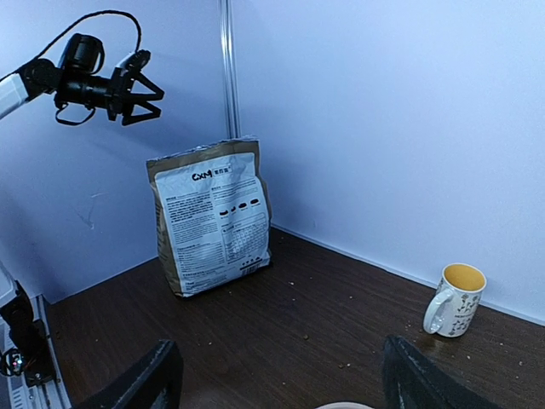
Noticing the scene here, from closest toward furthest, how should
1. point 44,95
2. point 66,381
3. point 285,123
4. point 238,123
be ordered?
point 66,381 → point 44,95 → point 285,123 → point 238,123

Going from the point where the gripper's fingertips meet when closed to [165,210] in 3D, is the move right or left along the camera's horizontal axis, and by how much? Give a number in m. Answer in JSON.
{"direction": "left", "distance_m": 0.212}

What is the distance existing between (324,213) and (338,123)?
24.9cm

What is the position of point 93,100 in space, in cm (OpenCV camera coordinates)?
(-31.9, -17.8, 41.1)

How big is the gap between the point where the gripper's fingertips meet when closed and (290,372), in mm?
400

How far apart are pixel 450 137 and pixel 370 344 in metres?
0.428

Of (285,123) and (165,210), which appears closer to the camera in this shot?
(165,210)

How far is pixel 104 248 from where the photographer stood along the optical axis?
0.707 metres

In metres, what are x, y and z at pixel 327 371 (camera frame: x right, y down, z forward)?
(0.084, 0.278, 0.418)

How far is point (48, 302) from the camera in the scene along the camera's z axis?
589mm

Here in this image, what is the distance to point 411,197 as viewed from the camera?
0.598 metres

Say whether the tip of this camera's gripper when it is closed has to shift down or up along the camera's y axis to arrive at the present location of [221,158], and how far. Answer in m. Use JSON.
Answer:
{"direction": "up", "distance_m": 0.145}

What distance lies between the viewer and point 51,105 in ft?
1.716

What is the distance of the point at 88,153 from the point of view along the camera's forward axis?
2.051 ft

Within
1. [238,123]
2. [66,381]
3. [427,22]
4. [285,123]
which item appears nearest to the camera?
[66,381]

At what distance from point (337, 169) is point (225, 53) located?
0.525 meters

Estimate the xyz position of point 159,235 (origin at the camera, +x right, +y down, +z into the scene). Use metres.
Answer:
(-0.233, 0.066, 0.542)

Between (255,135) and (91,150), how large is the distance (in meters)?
0.489

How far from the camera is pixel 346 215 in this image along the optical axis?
0.740 meters

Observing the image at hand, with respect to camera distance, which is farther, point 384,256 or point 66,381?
point 384,256

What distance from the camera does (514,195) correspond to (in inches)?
16.94

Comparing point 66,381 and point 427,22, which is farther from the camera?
point 427,22

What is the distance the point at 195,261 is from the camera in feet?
1.849

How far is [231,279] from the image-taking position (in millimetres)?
639

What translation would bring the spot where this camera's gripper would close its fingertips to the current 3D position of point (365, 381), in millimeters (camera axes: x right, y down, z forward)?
(142, 233, 297)

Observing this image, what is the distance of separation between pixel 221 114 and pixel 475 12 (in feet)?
2.530

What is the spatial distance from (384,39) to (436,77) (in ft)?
0.463
